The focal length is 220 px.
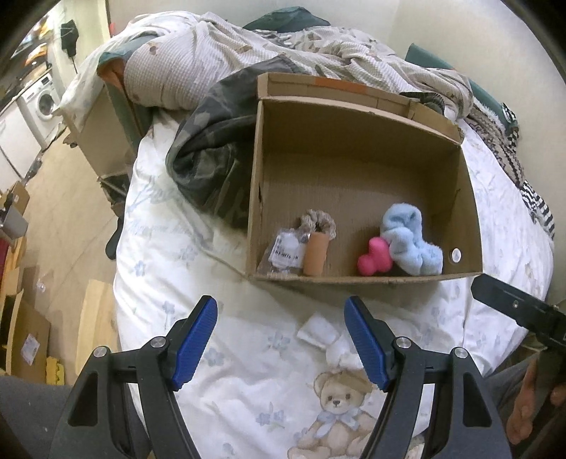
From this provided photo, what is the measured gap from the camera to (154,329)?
207 millimetres

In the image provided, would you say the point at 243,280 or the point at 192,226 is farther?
the point at 192,226

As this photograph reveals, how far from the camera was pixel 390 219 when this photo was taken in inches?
9.29

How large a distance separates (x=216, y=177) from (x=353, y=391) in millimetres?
305

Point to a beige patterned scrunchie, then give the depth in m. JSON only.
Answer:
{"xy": [318, 222], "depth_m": 0.272}

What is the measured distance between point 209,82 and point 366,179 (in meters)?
0.351

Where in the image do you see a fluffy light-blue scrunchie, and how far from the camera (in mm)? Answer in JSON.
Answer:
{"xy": [410, 244], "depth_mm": 216}

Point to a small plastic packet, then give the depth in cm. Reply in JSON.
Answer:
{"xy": [287, 252], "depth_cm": 24.2}

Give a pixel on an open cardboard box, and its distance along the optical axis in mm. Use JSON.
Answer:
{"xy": [354, 148], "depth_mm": 274}

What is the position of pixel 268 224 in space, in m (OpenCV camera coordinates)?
(-0.015, -0.020, 0.275)

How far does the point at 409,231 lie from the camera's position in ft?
0.718

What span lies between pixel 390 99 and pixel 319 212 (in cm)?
29.5

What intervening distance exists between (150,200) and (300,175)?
233mm

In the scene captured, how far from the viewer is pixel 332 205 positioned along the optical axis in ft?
0.937

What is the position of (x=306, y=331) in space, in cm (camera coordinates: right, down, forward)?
(2.8, 9.7, 21.7)

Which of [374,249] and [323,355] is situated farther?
[374,249]

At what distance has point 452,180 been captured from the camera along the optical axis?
0.236m

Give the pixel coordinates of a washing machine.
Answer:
(39, 102)

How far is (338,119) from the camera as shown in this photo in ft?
0.711

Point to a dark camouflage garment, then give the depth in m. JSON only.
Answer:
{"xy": [212, 166], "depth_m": 0.265}

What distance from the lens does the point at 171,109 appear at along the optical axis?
377 millimetres

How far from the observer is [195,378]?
18.8 cm
